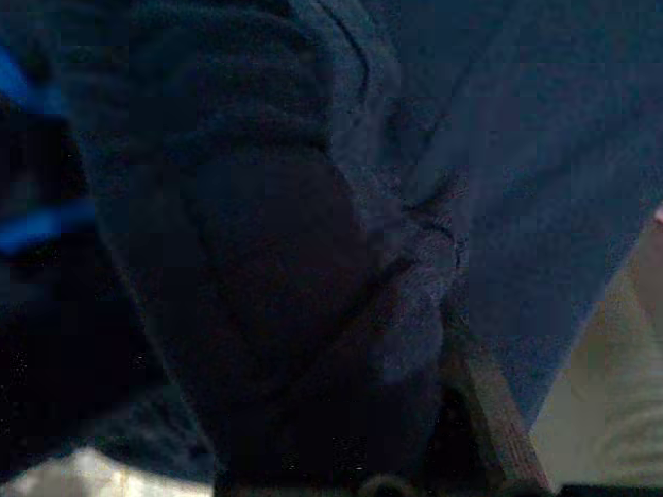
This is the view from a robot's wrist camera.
- the point at (208, 307) z-depth: 6.1 centimeters
- Euclidean distance the point at (295, 196) to the point at (208, 122): 1.8 centimeters
- the point at (434, 286) camera range: 7.4 centimeters
- the point at (343, 241) camera depth: 6.7 centimeters
- Euclidean the point at (182, 257)–the point at (208, 307): 0.8 centimeters
- lens-to-point at (182, 257) distance: 6.1 centimeters
- the point at (476, 383) observed depth: 6.6 centimeters
- 3D distance between the point at (434, 286) and the point at (343, 241): 1.9 centimeters
